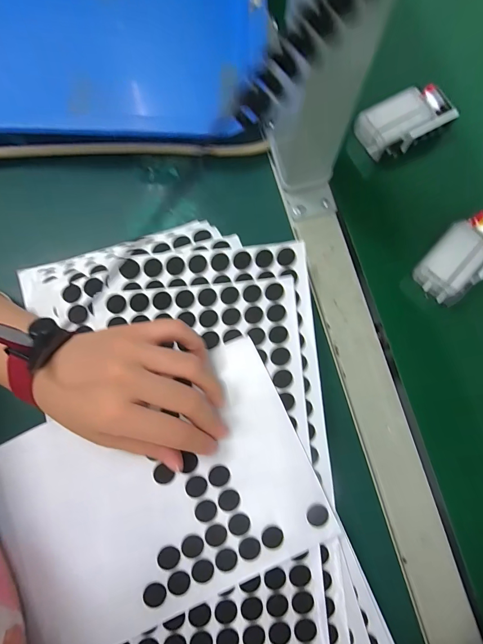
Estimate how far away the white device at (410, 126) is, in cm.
28.4
